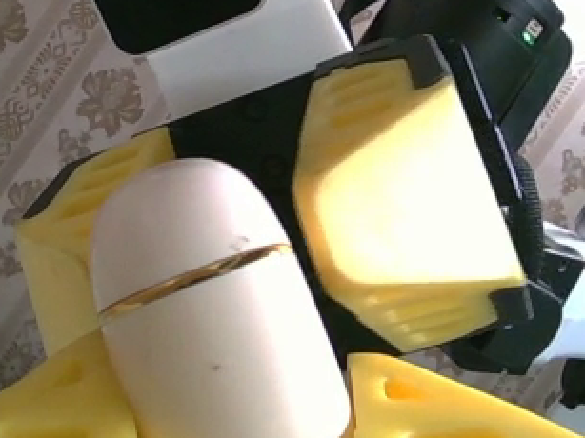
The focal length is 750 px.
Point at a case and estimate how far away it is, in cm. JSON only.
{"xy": [229, 362], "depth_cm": 6.9}
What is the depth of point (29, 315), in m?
0.750
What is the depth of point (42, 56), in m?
0.741
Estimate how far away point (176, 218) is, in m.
0.075
